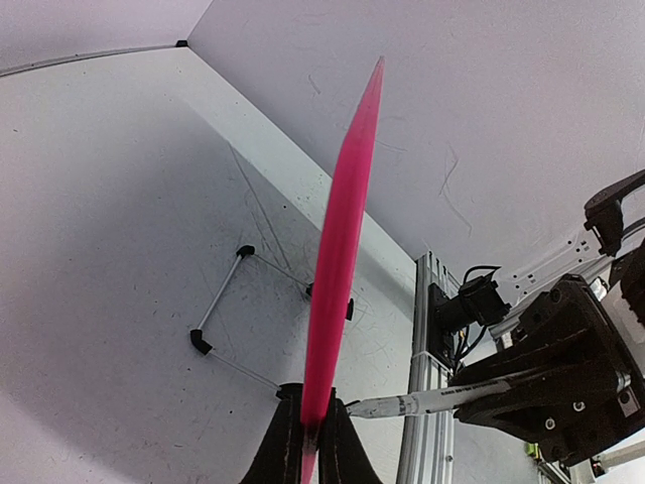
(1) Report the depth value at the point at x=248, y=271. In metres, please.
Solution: It's roughly 0.399 m from the lens.
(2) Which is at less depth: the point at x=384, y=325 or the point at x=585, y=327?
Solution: The point at x=585, y=327 is nearer the lens.
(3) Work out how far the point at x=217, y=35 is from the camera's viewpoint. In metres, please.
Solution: That's 0.651 m.
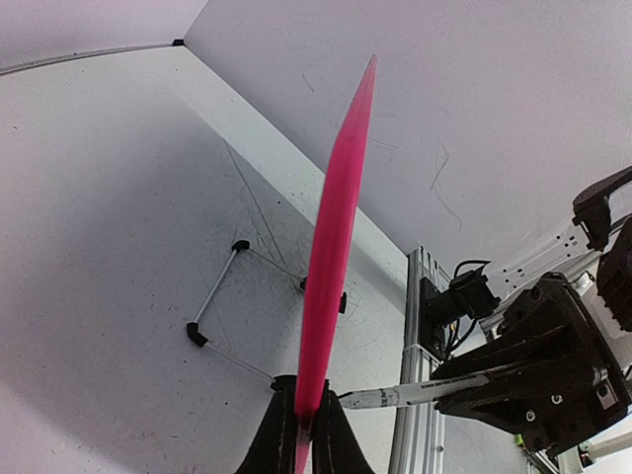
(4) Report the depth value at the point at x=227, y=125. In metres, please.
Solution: It's roughly 0.563 m from the lens.
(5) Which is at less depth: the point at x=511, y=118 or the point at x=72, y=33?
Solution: The point at x=72, y=33 is nearer the lens.
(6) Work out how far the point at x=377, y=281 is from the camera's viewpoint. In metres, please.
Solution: That's 0.596 m.
